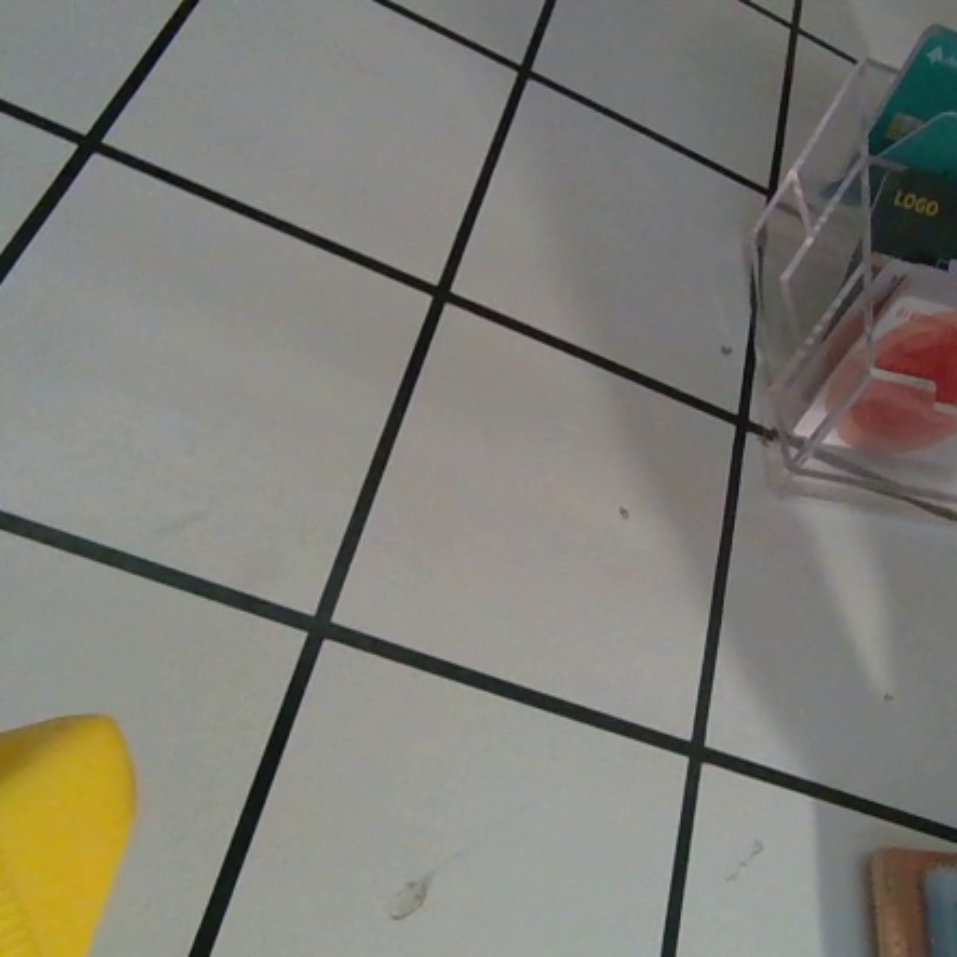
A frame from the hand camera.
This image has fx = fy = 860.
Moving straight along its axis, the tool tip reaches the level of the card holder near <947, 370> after 16.4 centimetres.
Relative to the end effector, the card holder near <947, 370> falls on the right.
